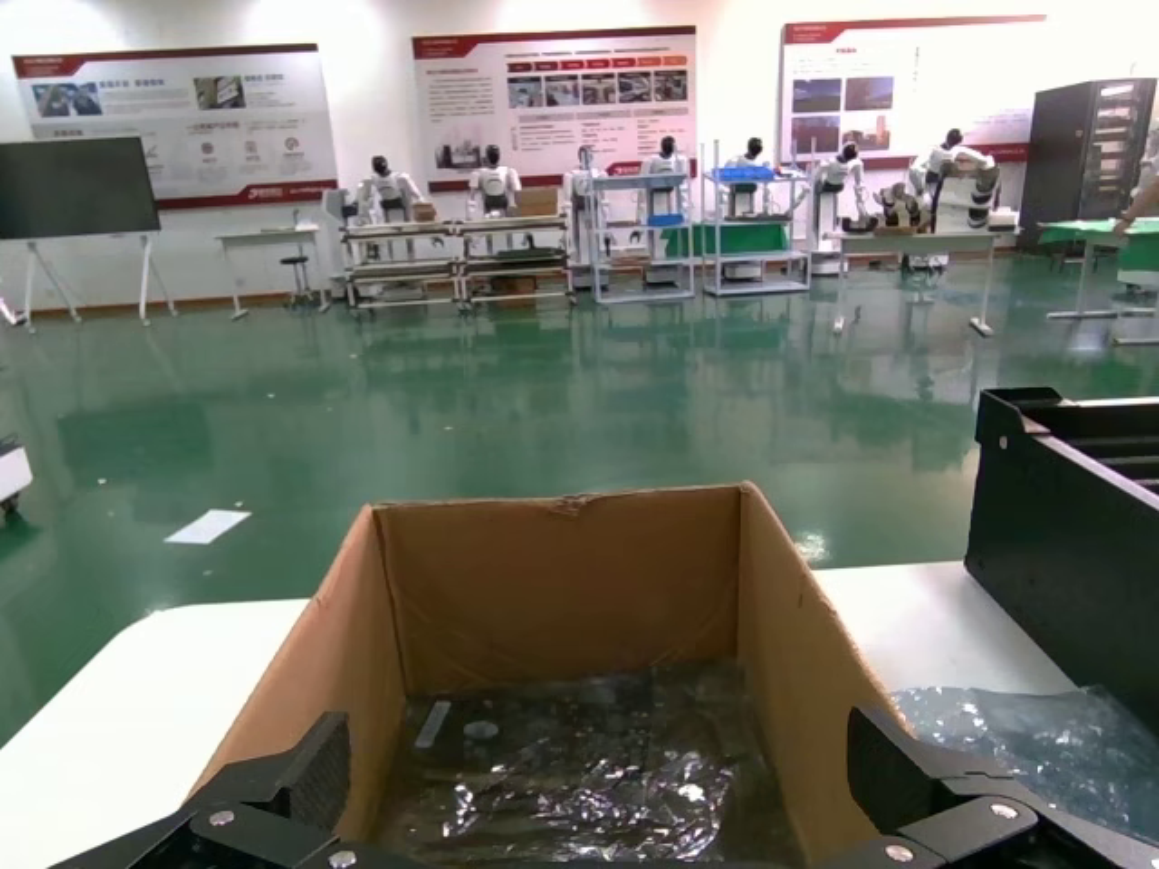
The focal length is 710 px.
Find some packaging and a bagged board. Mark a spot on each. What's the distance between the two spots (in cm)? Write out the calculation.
Packaging: pixel (1051, 743), depth ≈ 42.9 cm
Bagged board: pixel (598, 770), depth ≈ 40.9 cm
Gap in the image plane ≈ 27.7 cm
Depth gap = 42.9 − 40.9 = 2.0 cm
Distance = √(gap in the image plane² + depth gap²) = √(27.7² + 2.0²) = 27.8 cm
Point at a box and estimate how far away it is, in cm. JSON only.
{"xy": [564, 587], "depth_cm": 46.5}
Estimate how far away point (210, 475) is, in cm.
322.7
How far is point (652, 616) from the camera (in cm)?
47.3
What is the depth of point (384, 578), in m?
0.46
